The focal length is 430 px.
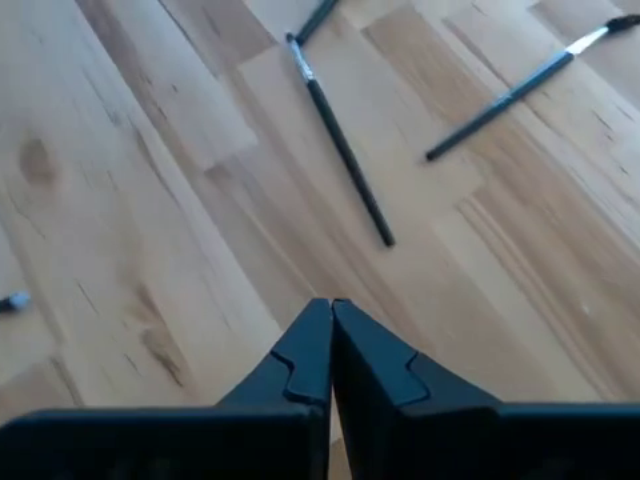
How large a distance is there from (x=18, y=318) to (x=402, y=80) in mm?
234

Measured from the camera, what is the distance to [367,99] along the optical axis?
0.242m

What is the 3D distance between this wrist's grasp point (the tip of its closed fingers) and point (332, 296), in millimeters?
95

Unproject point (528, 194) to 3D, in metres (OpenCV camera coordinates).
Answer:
(0.104, -0.023, 0.223)

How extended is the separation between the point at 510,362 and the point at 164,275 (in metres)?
0.164

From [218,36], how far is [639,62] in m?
0.240

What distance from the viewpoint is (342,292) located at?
0.674 ft

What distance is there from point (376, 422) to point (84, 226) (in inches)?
7.85

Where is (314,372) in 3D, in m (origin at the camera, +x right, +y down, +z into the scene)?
(-0.001, 0.021, 0.068)

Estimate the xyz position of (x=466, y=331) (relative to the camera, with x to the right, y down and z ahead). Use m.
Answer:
(0.066, 0.041, 0.200)

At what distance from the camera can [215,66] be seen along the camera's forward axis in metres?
0.249

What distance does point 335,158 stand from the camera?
0.752ft

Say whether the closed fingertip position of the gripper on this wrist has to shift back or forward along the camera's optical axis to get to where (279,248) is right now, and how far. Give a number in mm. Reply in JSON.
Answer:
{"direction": "forward", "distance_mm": 103}

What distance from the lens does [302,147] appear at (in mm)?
231

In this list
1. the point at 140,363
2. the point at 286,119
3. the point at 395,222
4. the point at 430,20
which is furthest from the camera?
the point at 430,20

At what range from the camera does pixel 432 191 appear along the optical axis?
22.3 centimetres

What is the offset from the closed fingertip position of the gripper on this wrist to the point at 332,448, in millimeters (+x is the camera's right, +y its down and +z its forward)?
(1, 69, 73)

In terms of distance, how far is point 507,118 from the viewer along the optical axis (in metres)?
0.238

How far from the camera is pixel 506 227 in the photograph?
217 millimetres

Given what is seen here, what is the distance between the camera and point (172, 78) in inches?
9.71

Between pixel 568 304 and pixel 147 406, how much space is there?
0.198 meters

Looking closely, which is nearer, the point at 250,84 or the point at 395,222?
the point at 395,222

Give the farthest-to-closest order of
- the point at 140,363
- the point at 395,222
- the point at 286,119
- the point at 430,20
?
the point at 430,20
the point at 286,119
the point at 395,222
the point at 140,363

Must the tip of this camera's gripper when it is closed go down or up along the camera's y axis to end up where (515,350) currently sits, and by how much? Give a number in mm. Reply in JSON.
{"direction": "down", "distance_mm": 30}

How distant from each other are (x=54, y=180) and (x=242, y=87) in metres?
0.114

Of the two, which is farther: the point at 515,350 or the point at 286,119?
the point at 286,119
